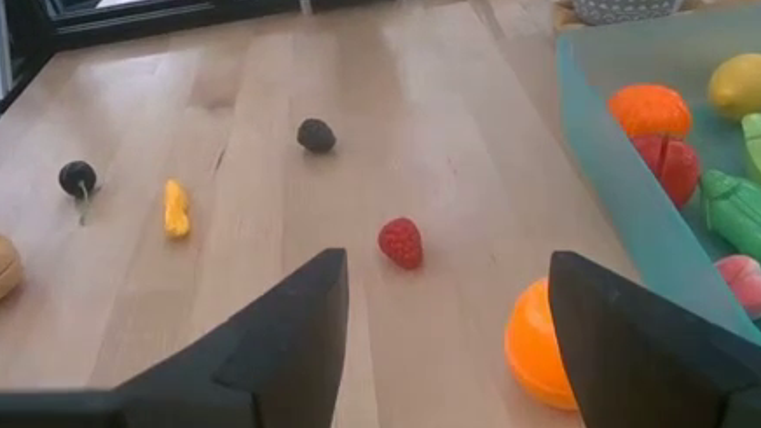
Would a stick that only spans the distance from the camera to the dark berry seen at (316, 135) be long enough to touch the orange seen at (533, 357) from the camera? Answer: yes
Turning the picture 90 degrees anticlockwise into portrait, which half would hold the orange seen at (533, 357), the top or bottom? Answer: top
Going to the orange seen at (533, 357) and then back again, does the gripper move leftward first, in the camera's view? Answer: no
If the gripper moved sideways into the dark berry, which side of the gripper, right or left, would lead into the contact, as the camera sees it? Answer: left
